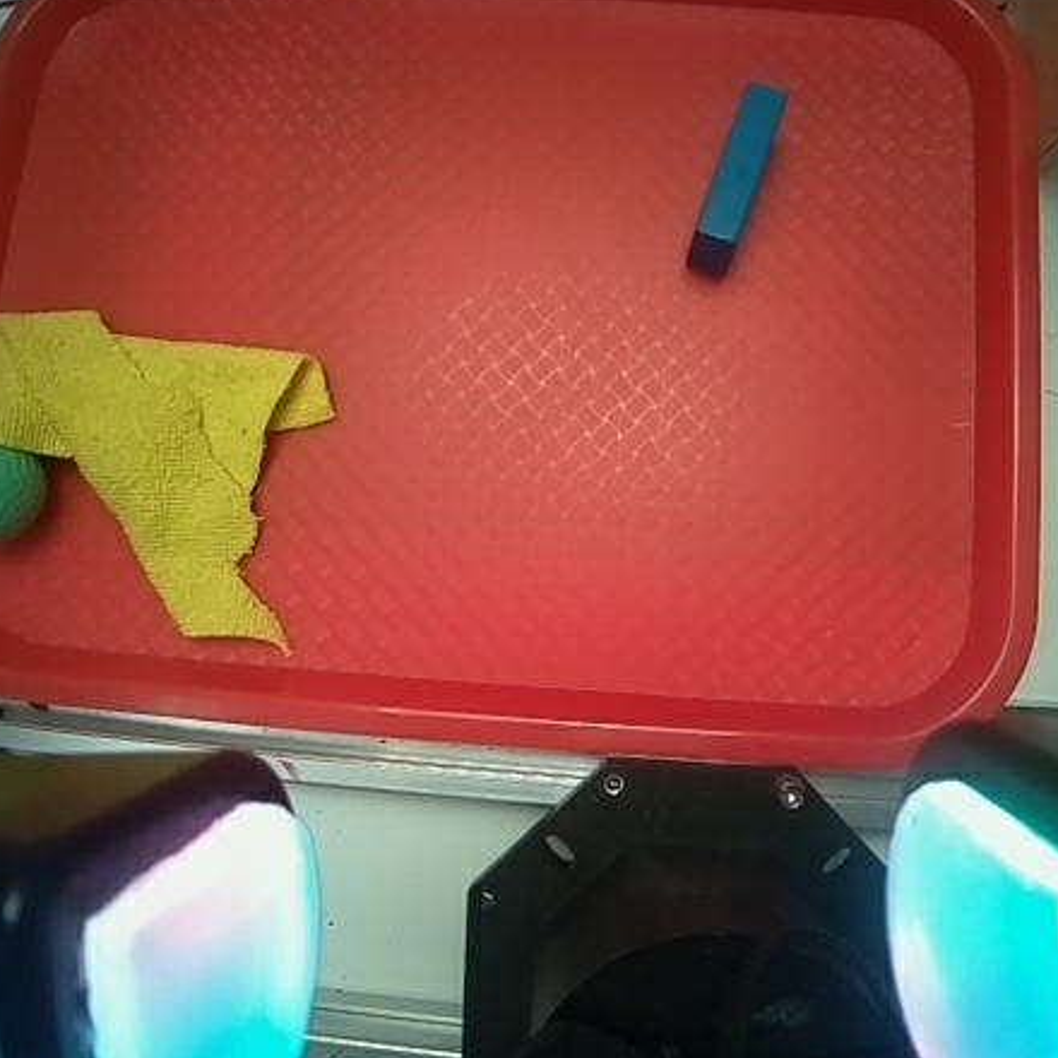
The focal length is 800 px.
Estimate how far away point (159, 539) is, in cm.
28.9
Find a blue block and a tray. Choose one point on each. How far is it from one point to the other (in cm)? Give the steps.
Blue block: at (736, 179), depth ≈ 28.1 cm
Tray: at (568, 705), depth ≈ 27.5 cm
Offset in the image plane ≈ 19.6 cm
Depth offset = 28.1 - 27.5 = 0.6 cm
Total distance = √(offset in the image plane² + depth offset²) = √(19.6² + 0.6²) = 19.6 cm
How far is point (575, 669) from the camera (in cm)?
28.4
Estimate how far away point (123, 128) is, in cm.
31.1
